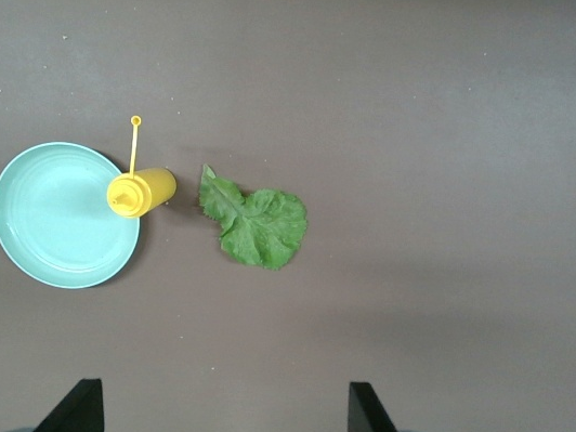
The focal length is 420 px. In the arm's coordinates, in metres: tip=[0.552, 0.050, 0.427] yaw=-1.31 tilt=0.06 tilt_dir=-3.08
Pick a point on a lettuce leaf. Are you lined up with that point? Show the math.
Lettuce leaf: pixel (261, 228)
Where the gripper would land: (249, 229)
Error right in the picture ~ 0.016 m
Error up in the picture ~ 0.001 m
Picture right, in the arm's axes = (cos(yaw), sin(yaw)) = (cos(-1.31), sin(-1.31)) = (0.258, -0.966)
Picture up, in the arm's axes = (-sin(yaw), cos(yaw)) = (0.966, 0.258)
Move = error right * picture right + error up * picture up = 0.016 * (0.258, -0.966) + 0.001 * (0.966, 0.258) = (0.005, -0.015) m
Goal = tip + move = (0.552, 0.050) + (0.005, -0.015) = (0.557, 0.035) m
Distance to move = sqrt(0.005**2 + (-0.015)**2) = 0.016 m
Lined up (within 0.02 m)? 0.016 < 0.02, so yes
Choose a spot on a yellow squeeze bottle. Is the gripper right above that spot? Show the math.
Yellow squeeze bottle: pixel (142, 191)
Where the gripper would land: (249, 229)
Error right in the picture ~ -0.106 m
Error up in the picture ~ 0.063 m
Picture right, in the arm's axes = (cos(yaw), sin(yaw)) = (cos(-1.31), sin(-1.31)) = (0.258, -0.966)
Picture up, in the arm's axes = (-sin(yaw), cos(yaw)) = (0.966, 0.258)
Move = error right * picture right + error up * picture up = -0.106 * (0.258, -0.966) + 0.063 * (0.966, 0.258) = (0.034, 0.119) m
Goal = tip + move = (0.552, 0.050) + (0.034, 0.119) = (0.586, 0.169) m
Distance to move = sqrt(0.034**2 + 0.119**2) = 0.124 m
Lined up (within 0.02 m)? 0.124 >= 0.02, so no
